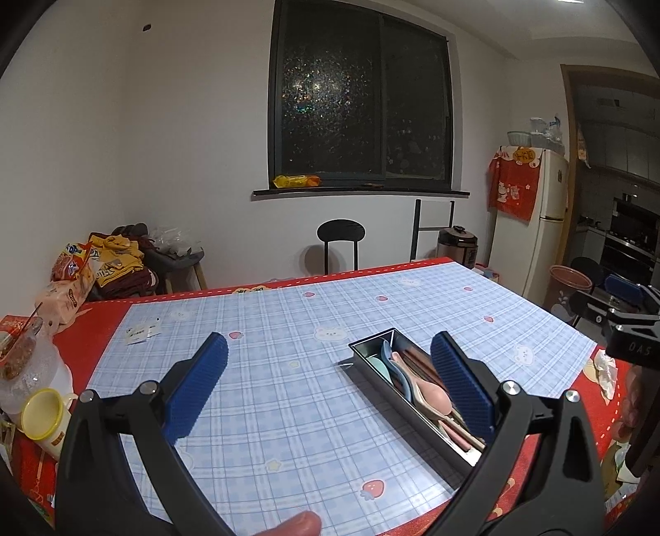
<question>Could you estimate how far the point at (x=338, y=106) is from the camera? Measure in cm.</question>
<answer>Around 134.6 cm.</answer>
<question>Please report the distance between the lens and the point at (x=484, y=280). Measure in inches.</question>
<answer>Its depth is about 27.2 in.</answer>
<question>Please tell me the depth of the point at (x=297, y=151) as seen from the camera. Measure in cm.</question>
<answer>About 136.2 cm.</answer>
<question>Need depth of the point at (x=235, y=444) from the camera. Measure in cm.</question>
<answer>24.6 cm or so.</answer>
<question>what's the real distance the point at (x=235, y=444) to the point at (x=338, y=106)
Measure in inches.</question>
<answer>Looks like 64.4 in.</answer>
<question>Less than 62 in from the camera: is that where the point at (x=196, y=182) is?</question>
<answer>Yes</answer>
